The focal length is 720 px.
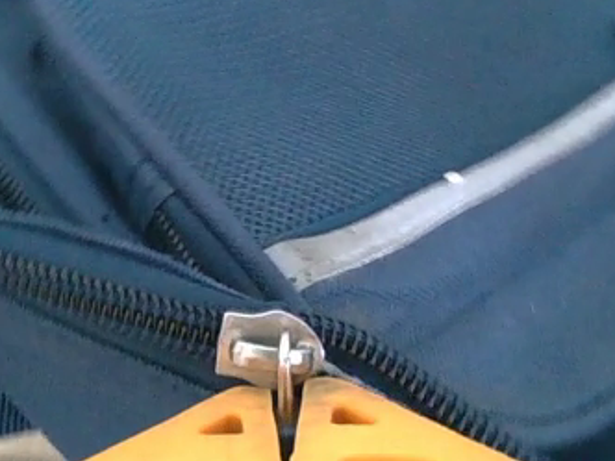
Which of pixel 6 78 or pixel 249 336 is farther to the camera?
pixel 6 78

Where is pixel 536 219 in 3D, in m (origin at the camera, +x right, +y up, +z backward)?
(0.051, 0.003, -0.164)

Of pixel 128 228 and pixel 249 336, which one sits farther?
pixel 128 228

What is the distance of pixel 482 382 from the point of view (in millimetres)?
136

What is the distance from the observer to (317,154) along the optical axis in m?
0.15

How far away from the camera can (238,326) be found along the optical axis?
94 mm

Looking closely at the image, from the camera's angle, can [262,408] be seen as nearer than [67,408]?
Yes

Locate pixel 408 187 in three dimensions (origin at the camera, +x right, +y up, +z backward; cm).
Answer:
(2.1, 0.9, -15.2)

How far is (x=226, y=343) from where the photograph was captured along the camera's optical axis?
95 millimetres

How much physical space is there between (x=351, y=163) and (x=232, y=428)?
78 millimetres

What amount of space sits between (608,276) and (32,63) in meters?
0.13

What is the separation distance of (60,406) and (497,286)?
90mm

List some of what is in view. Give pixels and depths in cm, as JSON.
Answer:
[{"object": "smooth silvery strip", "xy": [514, 163], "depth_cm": 16.9}, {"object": "large navy-blue fabric student bag", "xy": [434, 49], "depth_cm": 18.2}]

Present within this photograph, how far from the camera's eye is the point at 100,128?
0.438 feet

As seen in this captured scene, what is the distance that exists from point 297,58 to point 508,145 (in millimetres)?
55

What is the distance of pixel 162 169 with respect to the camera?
0.13m

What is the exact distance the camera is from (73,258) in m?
0.11

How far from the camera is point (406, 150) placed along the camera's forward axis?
159 millimetres
